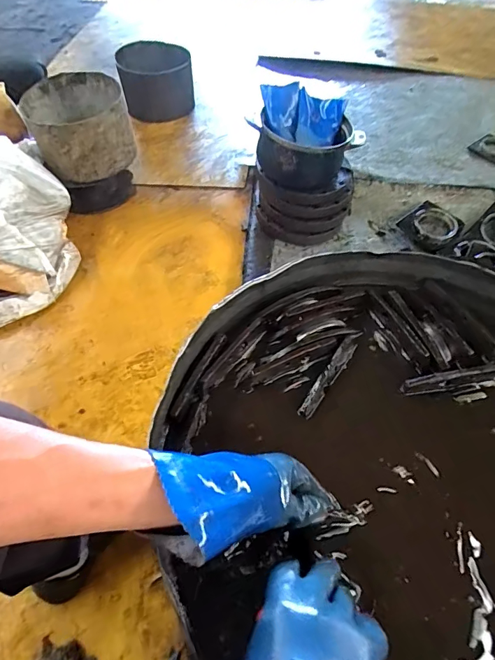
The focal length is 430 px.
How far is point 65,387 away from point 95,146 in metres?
0.652

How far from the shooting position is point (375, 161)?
1.432 metres

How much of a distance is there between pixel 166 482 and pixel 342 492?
9.28 inches

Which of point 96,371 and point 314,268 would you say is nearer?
point 314,268

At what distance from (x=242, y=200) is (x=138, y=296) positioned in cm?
46.4

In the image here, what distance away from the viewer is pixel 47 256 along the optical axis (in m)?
1.135

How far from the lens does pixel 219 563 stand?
17.40 inches

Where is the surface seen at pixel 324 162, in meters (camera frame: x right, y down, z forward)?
(0.179, -0.391, 1.009)

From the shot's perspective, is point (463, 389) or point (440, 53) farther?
point (440, 53)

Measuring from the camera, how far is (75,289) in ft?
3.795

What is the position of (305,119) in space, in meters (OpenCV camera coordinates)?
(0.144, -0.528, 1.081)

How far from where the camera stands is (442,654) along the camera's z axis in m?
0.395

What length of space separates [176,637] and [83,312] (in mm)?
748

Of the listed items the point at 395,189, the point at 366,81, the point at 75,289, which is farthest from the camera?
the point at 366,81

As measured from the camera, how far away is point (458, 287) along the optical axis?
0.626m

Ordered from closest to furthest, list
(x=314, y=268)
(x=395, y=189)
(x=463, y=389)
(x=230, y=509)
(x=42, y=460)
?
(x=42, y=460)
(x=230, y=509)
(x=463, y=389)
(x=314, y=268)
(x=395, y=189)

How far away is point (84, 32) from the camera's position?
6.692ft

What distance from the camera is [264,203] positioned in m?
1.177

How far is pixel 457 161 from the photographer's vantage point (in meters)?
1.450

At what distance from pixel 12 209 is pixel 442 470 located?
1115 mm

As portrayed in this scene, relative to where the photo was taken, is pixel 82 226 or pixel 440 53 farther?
pixel 440 53

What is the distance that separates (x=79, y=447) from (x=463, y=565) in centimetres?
39.0

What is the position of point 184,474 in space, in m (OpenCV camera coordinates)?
(-0.052, 0.119, 0.357)
